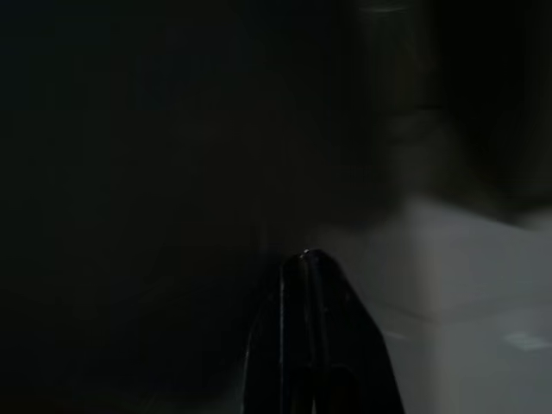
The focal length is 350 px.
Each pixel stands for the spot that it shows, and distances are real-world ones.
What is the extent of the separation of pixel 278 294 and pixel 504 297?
0.97m

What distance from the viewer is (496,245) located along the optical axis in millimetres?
841

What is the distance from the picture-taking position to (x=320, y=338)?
0.07 m

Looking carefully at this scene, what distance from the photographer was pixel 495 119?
79.4cm

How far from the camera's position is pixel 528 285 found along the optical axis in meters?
0.85

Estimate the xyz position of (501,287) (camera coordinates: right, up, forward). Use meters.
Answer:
(0.552, -0.214, 0.844)

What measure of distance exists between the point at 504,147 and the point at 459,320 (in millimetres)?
416

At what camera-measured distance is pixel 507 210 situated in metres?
0.82

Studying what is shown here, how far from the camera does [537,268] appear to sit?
33.46 inches

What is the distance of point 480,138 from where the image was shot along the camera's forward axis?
0.81 metres

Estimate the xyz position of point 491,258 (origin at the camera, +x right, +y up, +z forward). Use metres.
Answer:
(0.523, -0.141, 0.839)

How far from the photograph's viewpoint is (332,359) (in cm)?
6.5

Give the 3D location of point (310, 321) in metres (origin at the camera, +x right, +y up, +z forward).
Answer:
(0.007, -0.026, 0.074)

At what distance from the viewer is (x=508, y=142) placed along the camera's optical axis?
2.599ft

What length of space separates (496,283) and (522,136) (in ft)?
1.15
